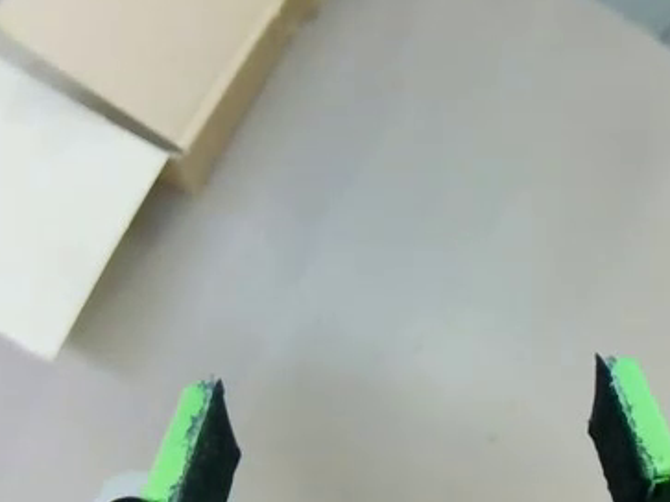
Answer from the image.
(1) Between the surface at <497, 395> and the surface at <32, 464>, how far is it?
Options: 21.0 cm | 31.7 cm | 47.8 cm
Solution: 31.7 cm
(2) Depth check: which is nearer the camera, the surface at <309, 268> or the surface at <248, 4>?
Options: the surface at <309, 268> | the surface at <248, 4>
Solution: the surface at <248, 4>
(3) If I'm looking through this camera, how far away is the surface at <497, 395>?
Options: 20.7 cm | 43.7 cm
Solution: 43.7 cm
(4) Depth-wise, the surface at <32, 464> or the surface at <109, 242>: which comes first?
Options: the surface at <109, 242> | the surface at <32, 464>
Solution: the surface at <109, 242>
